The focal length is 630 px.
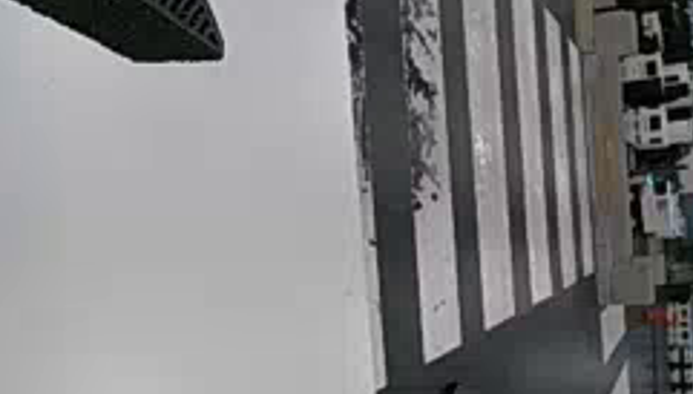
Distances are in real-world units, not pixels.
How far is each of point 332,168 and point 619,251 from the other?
22.404 feet

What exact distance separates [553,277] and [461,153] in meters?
1.966

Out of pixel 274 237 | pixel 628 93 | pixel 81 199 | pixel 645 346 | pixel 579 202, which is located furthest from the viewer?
pixel 645 346

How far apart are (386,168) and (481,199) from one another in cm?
102.9

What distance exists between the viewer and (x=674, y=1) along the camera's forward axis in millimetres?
7709

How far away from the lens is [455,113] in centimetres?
298.8

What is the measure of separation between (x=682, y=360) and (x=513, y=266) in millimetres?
11236

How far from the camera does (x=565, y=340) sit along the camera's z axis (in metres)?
4.672

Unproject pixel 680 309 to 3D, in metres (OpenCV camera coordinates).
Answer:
(7.285, 2.443, 12.568)

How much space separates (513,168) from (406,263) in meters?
1.592

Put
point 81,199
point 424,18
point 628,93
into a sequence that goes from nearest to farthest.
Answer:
point 81,199, point 424,18, point 628,93

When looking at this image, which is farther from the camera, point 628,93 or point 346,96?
point 628,93

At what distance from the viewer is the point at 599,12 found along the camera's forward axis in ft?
20.280

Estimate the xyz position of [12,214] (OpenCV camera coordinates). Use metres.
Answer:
(-0.164, 0.010, 0.345)

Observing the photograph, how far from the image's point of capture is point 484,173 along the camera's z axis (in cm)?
328.7

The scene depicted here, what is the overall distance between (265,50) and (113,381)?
0.279 m

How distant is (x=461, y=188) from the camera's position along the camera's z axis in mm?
2960

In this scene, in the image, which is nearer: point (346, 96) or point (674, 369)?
point (346, 96)

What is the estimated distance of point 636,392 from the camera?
8509 millimetres

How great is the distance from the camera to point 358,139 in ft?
7.106

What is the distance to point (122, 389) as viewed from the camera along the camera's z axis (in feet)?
1.262

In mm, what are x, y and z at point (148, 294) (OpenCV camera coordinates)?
(-120, 61, 408)

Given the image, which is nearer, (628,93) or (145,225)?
(145,225)
